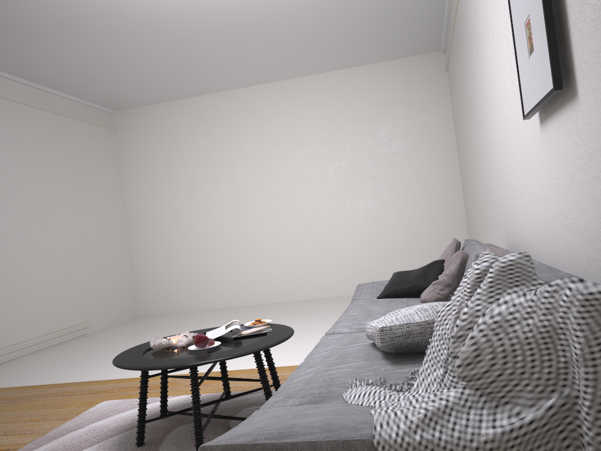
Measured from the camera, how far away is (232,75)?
7076 millimetres

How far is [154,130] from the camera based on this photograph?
7.99 metres

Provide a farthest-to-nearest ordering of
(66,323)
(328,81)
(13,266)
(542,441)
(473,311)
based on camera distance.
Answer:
(328,81) → (66,323) → (13,266) → (473,311) → (542,441)

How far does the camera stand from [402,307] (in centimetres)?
305

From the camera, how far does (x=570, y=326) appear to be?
1.08 meters

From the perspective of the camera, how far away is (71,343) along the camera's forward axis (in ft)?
20.6

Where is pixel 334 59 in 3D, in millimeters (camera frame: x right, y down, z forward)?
(172, -2223, 6948)

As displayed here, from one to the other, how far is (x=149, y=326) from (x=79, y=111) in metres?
3.17

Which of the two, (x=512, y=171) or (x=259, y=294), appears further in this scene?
(x=259, y=294)

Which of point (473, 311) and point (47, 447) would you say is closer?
point (473, 311)

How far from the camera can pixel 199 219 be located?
787 cm

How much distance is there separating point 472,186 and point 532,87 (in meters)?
3.69

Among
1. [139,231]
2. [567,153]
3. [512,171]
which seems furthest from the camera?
[139,231]

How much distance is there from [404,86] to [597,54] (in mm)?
5869

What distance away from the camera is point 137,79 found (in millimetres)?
6750

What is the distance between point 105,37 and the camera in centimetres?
535

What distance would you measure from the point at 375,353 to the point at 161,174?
666 centimetres

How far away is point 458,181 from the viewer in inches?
281

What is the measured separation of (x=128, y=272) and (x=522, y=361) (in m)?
7.65

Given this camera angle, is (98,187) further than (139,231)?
No

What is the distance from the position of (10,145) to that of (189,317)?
3059 mm

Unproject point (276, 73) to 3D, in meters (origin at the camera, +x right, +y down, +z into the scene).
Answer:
(-0.63, -2.12, 7.24)

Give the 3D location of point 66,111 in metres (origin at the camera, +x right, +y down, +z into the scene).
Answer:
(-3.41, -1.53, 6.95)
